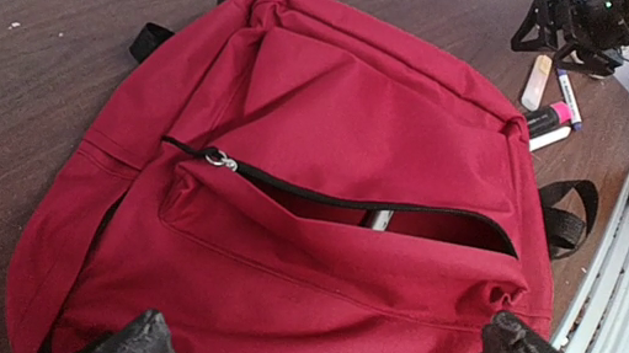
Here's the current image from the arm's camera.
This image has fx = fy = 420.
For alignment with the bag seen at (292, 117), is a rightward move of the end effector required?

No.

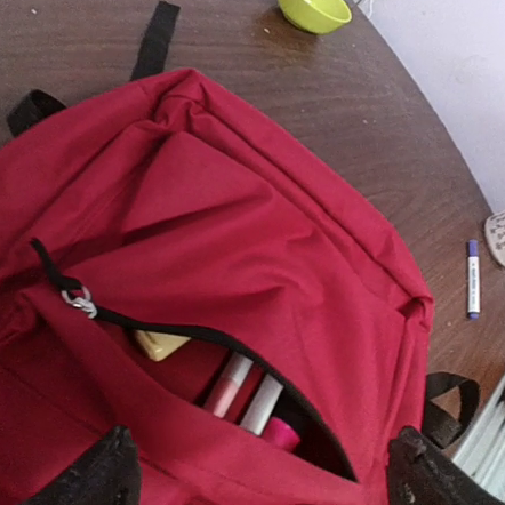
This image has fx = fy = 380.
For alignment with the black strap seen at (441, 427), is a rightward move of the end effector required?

Yes.

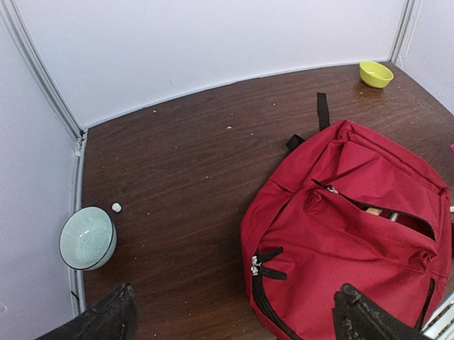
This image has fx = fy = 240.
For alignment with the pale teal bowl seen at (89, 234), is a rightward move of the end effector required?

No.

